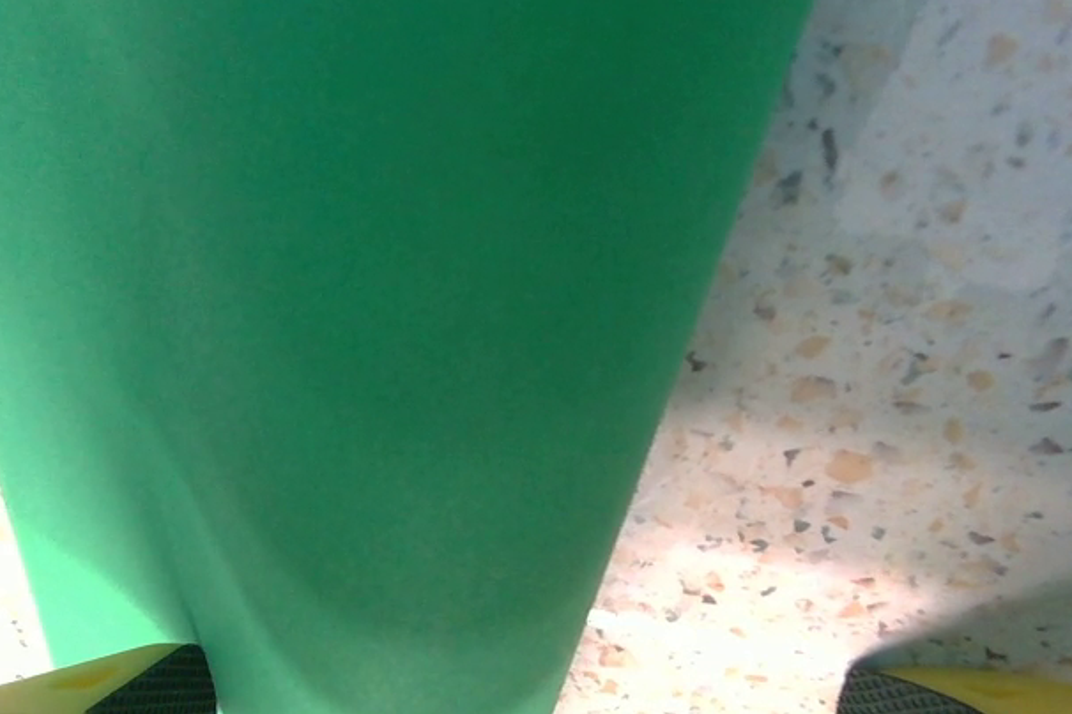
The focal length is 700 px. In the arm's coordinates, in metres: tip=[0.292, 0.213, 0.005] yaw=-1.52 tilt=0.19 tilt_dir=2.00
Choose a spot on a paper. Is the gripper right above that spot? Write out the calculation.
Paper: pixel (370, 343)
Spot straight below the gripper: (540, 677)
Error right in the image ≈ -0.014 m
Error up in the image ≈ 0.050 m
Image right, in the arm's axes = (cos(yaw), sin(yaw)) = (cos(-1.52), sin(-1.52)) = (0.051, -0.999)
Image up, in the arm's axes = (-sin(yaw), cos(yaw)) = (0.999, 0.051)
Move = error right · image right + error up · image up = -0.014 · (0.051, -0.999) + 0.050 · (0.999, 0.051) = (0.049, 0.017) m
New position = tip + move = (0.292, 0.213) + (0.049, 0.017) = (0.341, 0.230) m
Distance to move = √(0.049² + 0.017²) = 0.052 m
Lined up (within 0.02 m)? 0.052 ≥ 0.02, so no
